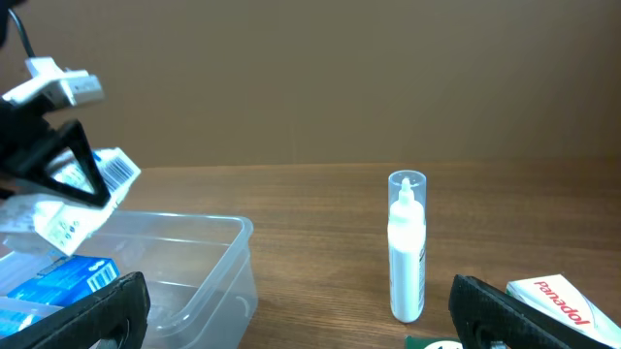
Question: Find any container and give the pixel. Write 'can't see it' for anything that's not in the picture.
Answer: (210, 254)

